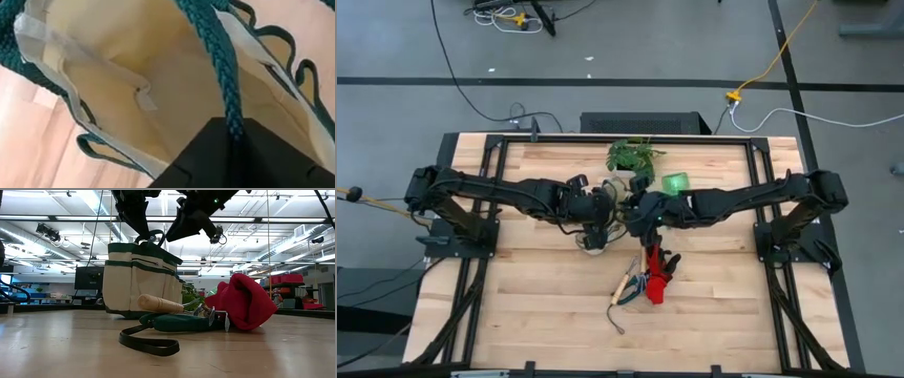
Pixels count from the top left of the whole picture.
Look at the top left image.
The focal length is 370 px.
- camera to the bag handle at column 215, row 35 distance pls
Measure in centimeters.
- ~9.4cm
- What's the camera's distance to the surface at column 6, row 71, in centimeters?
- ~36.1cm
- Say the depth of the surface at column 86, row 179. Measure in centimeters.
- ~32.4cm
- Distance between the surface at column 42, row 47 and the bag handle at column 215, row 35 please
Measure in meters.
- ~0.063m
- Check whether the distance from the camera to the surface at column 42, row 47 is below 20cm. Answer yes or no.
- yes
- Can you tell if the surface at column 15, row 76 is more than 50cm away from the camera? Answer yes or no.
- no
